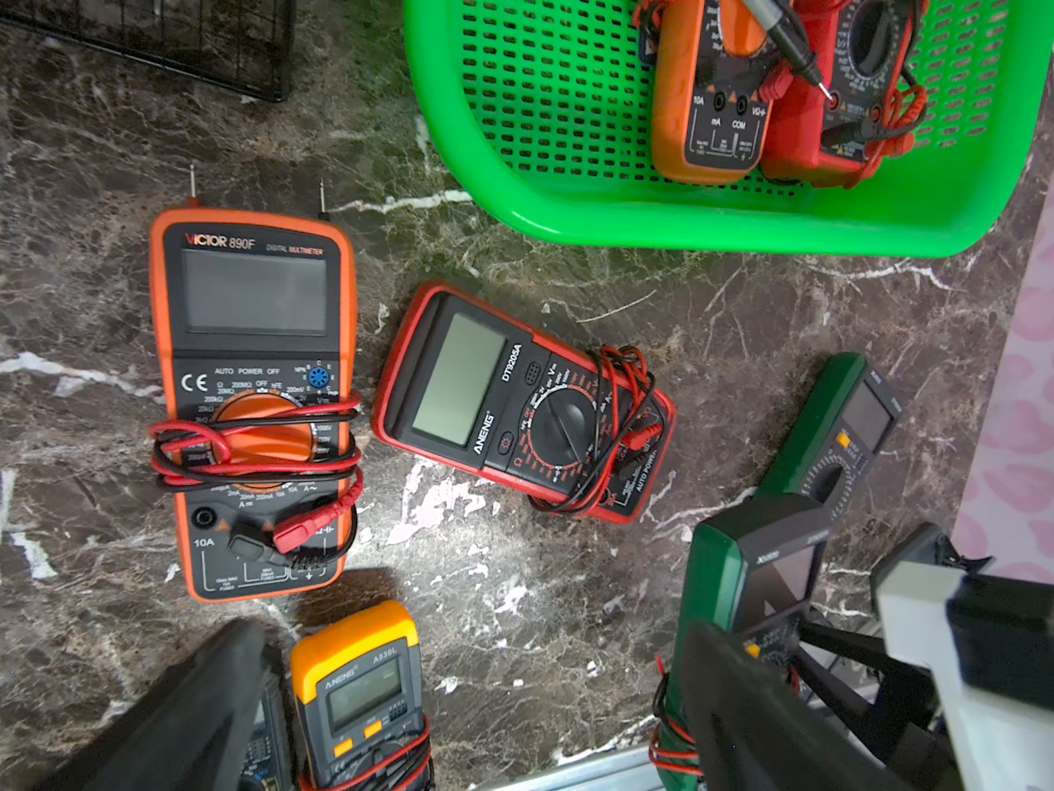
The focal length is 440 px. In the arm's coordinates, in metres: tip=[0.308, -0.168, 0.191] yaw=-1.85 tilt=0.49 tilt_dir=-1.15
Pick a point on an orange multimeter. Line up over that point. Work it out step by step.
Orange multimeter: at (255, 298)
Spot straight below the gripper: (356, 440)
Offset right in the image ≈ -0.045 m
Offset up in the image ≈ 0.073 m
Image right, in the arm's axes = (cos(yaw), sin(yaw)) = (cos(-1.85), sin(-1.85)) = (-0.276, -0.961)
Image up, in the arm's axes = (-sin(yaw), cos(yaw)) = (0.961, -0.276)
Move = offset right * image right + offset up * image up = -0.045 * (-0.276, -0.961) + 0.073 * (0.961, -0.276) = (0.083, 0.023) m
Goal = tip + move = (0.308, -0.168) + (0.083, 0.023) = (0.391, -0.145) m
Distance to move = sqrt(0.083^2 + 0.023^2) = 0.086 m
Already lined up (within 0.02 m)? 0.086 >= 0.02, so no
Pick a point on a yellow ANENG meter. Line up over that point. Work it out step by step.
Yellow ANENG meter: at (356, 666)
Spot straight below the gripper: (356, 440)
Offset right in the image ≈ -0.010 m
Offset up in the image ≈ -0.107 m
Image right, in the arm's axes = (cos(yaw), sin(yaw)) = (cos(-1.85), sin(-1.85)) = (-0.276, -0.961)
Image up, in the arm's axes = (-sin(yaw), cos(yaw)) = (0.961, -0.276)
Move = offset right * image right + offset up * image up = -0.010 * (-0.276, -0.961) + (-0.107) * (0.961, -0.276) = (-0.100, 0.039) m
Goal = tip + move = (0.308, -0.168) + (-0.100, 0.039) = (0.208, -0.129) m
Distance to move = sqrt((-0.100)^2 + 0.039^2) = 0.107 m
Already lined up (within 0.02 m)? 0.107 >= 0.02, so no
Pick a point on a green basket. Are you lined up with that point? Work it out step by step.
Green basket: at (531, 80)
Spot straight below the gripper: (356, 440)
Offset right in the image ≈ 0.099 m
Offset up in the image ≈ 0.187 m
Image right, in the arm's axes = (cos(yaw), sin(yaw)) = (cos(-1.85), sin(-1.85)) = (-0.276, -0.961)
Image up, in the arm's axes = (-sin(yaw), cos(yaw)) = (0.961, -0.276)
Move = offset right * image right + offset up * image up = 0.099 * (-0.276, -0.961) + 0.187 * (0.961, -0.276) = (0.152, -0.147) m
Goal = tip + move = (0.308, -0.168) + (0.152, -0.147) = (0.460, -0.315) m
Distance to move = sqrt(0.152^2 + (-0.147)^2) = 0.211 m
Lined up (within 0.02 m)? 0.211 >= 0.02, so no
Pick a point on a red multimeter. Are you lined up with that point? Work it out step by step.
Red multimeter: at (492, 399)
Spot straight below the gripper: (356, 440)
Offset right in the image ≈ 0.069 m
Offset up in the image ≈ 0.023 m
Image right, in the arm's axes = (cos(yaw), sin(yaw)) = (cos(-1.85), sin(-1.85)) = (-0.276, -0.961)
Image up, in the arm's axes = (-sin(yaw), cos(yaw)) = (0.961, -0.276)
Move = offset right * image right + offset up * image up = 0.069 * (-0.276, -0.961) + 0.023 * (0.961, -0.276) = (0.003, -0.073) m
Goal = tip + move = (0.308, -0.168) + (0.003, -0.073) = (0.311, -0.241) m
Distance to move = sqrt(0.003^2 + (-0.073)^2) = 0.073 m
Lined up (within 0.02 m)? 0.073 >= 0.02, so no
